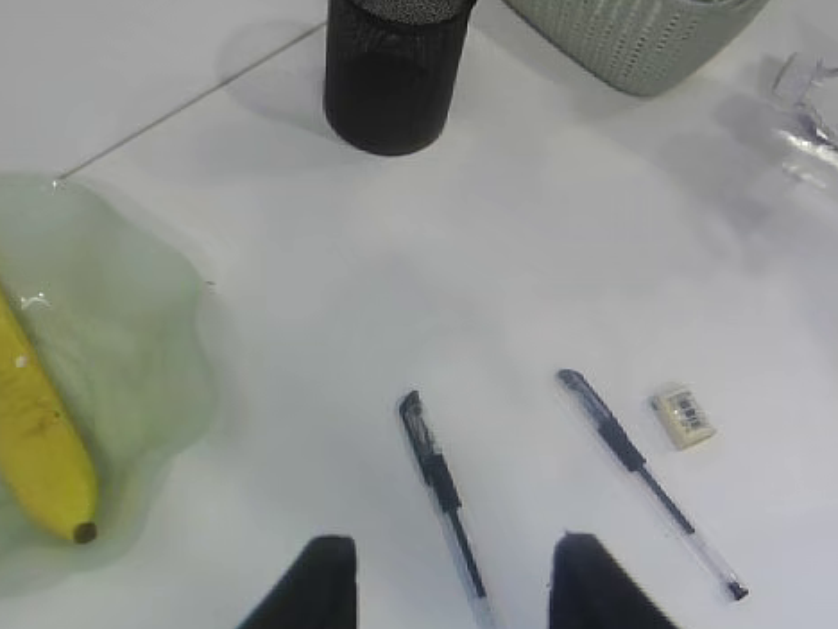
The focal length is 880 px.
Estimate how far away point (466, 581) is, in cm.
43.7
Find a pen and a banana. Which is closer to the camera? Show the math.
Pen: pixel (611, 432), depth ~ 48.2 cm
Banana: pixel (11, 400), depth ~ 40.3 cm
Depths: 40.3 < 48.2
Closer to the camera: banana
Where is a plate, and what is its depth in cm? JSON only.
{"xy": [106, 298], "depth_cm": 44.8}
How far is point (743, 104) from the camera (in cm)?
62.2
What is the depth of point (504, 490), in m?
0.462
